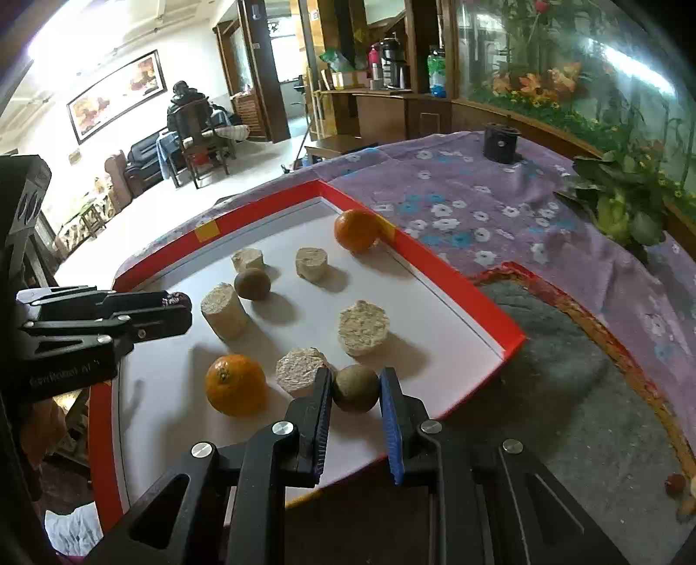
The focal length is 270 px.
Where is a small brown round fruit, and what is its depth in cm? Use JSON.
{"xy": [355, 387], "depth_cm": 11.0}
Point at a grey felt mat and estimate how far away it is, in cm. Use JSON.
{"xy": [565, 413], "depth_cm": 11.6}
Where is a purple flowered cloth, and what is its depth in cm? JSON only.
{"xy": [456, 195], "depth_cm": 28.0}
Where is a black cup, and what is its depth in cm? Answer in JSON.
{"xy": [500, 141], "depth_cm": 32.8}
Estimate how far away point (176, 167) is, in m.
2.61
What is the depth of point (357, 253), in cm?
21.5
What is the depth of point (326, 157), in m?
1.29
